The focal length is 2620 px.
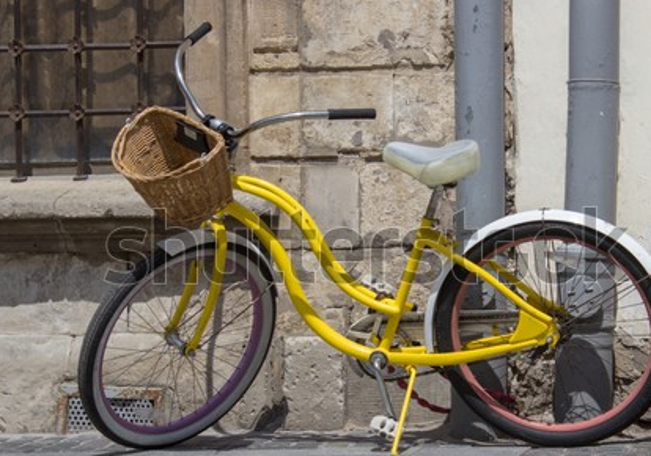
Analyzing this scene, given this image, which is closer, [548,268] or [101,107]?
[548,268]

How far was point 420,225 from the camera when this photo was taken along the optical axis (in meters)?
9.30

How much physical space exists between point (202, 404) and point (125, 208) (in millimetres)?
1054

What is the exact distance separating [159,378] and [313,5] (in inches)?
61.5

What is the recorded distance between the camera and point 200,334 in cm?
936

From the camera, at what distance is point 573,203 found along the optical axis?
31.7ft

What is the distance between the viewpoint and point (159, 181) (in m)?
8.52

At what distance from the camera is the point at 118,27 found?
1088 centimetres

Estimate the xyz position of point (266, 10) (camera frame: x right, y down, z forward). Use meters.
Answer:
(-0.23, -0.85, 10.30)

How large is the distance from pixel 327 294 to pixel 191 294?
939 millimetres

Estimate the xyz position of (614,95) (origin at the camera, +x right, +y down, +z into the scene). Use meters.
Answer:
(1.06, -0.49, 9.63)

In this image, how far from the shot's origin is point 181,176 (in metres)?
8.57

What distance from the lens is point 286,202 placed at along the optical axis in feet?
29.8

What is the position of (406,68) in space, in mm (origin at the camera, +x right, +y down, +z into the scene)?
(311, -613, 10093)

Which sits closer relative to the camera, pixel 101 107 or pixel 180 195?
pixel 180 195

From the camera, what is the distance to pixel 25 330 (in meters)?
10.6

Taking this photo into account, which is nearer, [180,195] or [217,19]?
[180,195]

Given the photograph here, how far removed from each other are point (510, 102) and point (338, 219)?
0.82 m

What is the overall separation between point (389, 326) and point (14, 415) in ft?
7.37

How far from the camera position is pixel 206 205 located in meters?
8.81

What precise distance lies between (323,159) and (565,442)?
1.91 meters
